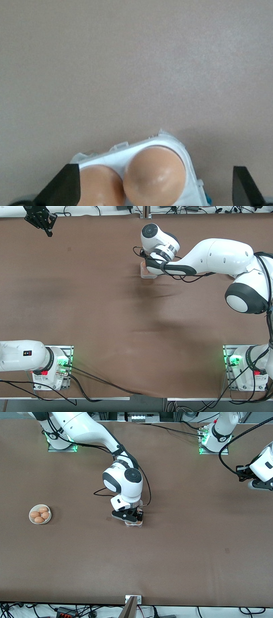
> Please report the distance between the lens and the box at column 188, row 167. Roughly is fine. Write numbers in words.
One hundred ninety-seven millimetres
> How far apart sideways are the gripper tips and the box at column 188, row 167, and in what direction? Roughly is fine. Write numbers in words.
Right by twenty millimetres
